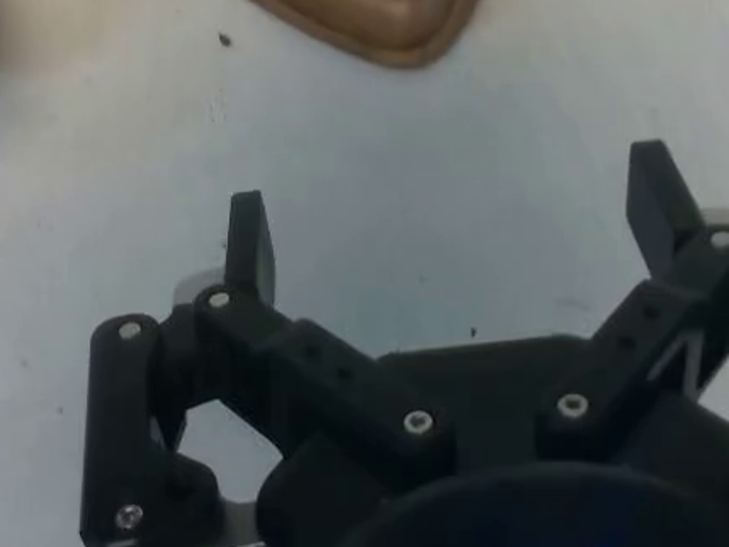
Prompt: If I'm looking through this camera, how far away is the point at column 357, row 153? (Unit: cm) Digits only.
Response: 40.5

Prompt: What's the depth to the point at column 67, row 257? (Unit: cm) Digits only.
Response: 44.8

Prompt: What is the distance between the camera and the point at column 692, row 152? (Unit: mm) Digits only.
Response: 395

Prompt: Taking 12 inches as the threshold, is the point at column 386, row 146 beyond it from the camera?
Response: Yes

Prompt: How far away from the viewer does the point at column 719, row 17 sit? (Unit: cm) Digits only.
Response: 36.3

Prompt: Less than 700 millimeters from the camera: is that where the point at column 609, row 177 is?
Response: Yes

